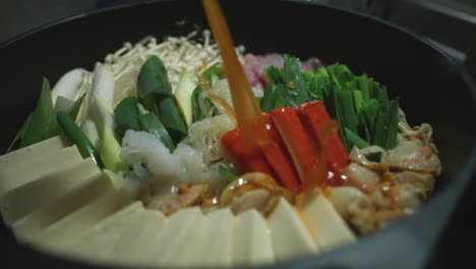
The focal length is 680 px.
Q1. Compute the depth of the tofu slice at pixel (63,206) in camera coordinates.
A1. Approximately 14.2 in

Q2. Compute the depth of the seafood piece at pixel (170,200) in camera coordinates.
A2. Approximately 14.7 in

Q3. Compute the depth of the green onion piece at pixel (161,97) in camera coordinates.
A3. Approximately 17.7 in

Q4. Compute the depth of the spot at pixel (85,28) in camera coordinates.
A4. Approximately 19.8 in

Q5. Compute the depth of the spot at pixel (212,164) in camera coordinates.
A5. Approximately 16.2 in

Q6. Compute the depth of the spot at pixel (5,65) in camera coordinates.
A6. Approximately 18.3 in

